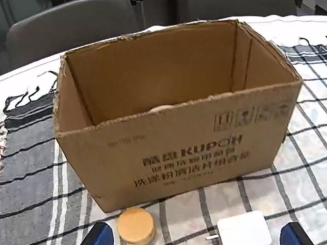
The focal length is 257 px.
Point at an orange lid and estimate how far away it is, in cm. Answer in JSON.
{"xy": [136, 226], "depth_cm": 25.6}
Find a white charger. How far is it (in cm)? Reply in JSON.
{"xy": [244, 234], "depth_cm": 26.6}
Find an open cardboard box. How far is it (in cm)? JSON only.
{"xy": [183, 142], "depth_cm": 23.6}
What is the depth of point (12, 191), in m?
0.317
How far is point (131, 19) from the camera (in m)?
0.580
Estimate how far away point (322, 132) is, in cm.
38.1
